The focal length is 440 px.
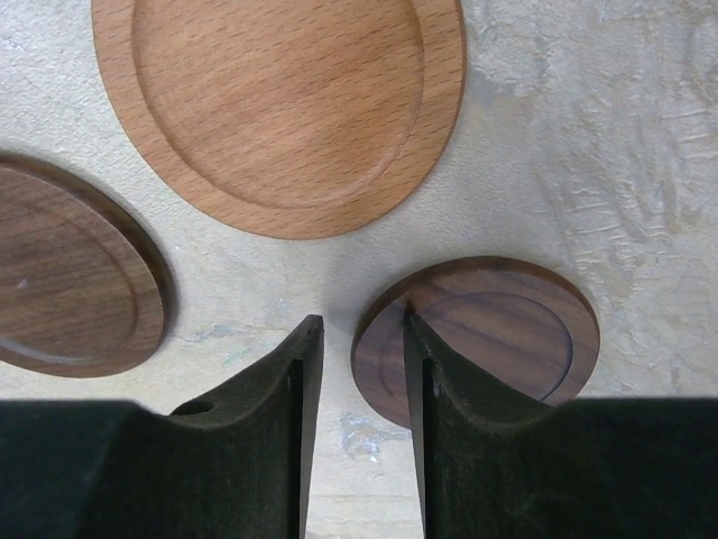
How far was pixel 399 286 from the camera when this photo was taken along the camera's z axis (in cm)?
14.8

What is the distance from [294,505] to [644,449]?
78mm

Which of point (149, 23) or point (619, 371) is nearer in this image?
point (149, 23)

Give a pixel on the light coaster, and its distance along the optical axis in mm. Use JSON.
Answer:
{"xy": [281, 102], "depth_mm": 111}

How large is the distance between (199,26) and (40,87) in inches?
1.96

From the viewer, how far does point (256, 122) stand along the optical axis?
0.374 ft

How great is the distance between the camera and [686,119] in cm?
11.6

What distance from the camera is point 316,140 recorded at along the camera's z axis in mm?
116

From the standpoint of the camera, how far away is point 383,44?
10.3 centimetres

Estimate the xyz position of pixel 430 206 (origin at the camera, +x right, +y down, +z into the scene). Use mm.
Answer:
(19, -21, 133)

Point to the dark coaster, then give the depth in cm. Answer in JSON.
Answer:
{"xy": [506, 327], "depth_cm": 15.3}

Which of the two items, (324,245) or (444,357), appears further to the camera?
(324,245)

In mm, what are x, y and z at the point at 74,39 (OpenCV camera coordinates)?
(-73, -59, 109)

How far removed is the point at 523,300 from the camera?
146mm

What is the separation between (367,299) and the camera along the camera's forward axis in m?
0.154

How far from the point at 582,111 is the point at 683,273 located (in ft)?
0.230

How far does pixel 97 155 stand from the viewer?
126mm

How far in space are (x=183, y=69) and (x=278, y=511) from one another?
10.1 cm

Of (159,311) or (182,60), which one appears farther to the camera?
(159,311)
